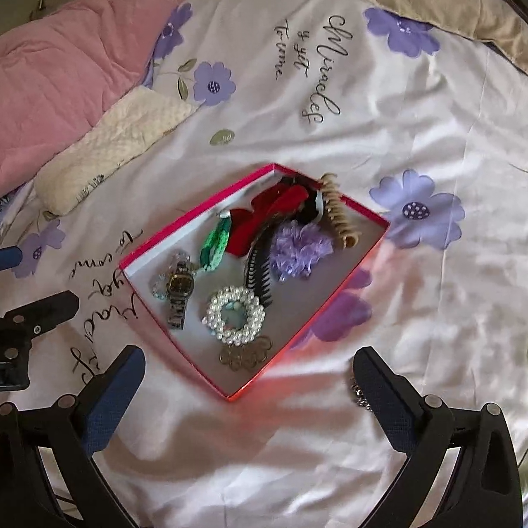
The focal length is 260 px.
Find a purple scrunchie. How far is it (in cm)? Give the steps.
Pixel: (298, 247)
Opposite edges: (277, 230), (312, 266)
Span in the image = √((312 - 277)² + (266 - 230)²) = 50 px
Actual span ≈ 5.8 cm
Distance = focal length · actual span / span in the image = 260 · 5.8 / 50 = 30.2 cm
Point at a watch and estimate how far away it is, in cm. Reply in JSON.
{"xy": [180, 284], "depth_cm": 28.1}
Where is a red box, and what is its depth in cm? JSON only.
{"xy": [288, 319], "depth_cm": 25.3}
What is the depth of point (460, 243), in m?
0.268
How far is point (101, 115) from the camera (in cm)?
52.7
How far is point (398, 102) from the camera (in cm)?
32.3
